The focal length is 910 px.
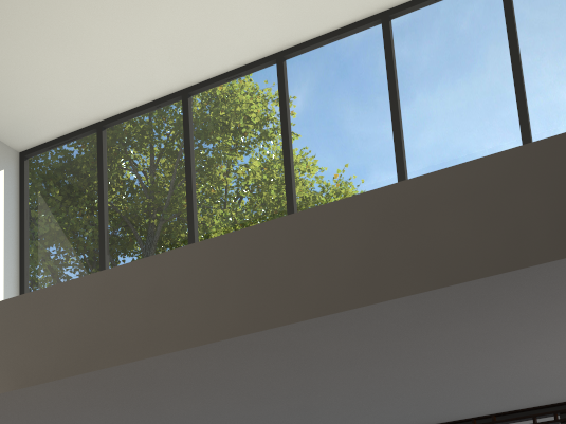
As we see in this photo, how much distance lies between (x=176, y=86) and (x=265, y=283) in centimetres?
411

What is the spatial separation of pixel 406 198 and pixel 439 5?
11.5 ft

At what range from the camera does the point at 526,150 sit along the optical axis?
3701mm

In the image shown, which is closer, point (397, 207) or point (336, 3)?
point (397, 207)

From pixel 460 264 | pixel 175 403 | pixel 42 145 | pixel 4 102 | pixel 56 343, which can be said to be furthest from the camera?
pixel 42 145

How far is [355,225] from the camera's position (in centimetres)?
393

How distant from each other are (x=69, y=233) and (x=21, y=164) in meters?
0.94

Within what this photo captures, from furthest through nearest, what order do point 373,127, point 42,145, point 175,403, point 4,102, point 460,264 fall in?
point 42,145 → point 4,102 → point 373,127 → point 175,403 → point 460,264

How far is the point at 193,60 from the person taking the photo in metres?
7.58

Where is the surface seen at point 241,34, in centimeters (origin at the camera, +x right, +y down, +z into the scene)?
(-31, -128, 734)

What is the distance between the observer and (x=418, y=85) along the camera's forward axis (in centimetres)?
687

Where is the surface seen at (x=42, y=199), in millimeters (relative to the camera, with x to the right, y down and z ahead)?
(-2103, -95, 8252)

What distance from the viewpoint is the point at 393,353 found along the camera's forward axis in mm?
4351

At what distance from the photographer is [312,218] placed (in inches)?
159

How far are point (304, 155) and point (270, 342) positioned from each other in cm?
318

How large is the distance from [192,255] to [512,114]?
3024 millimetres

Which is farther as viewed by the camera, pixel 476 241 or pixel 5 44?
pixel 5 44

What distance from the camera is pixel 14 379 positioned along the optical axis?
4.51 meters

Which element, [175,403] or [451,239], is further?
[175,403]

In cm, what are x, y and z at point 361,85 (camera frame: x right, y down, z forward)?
(57, -89, 711)

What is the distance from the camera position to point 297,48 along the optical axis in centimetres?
748

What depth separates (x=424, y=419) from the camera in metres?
5.60

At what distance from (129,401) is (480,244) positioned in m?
2.15
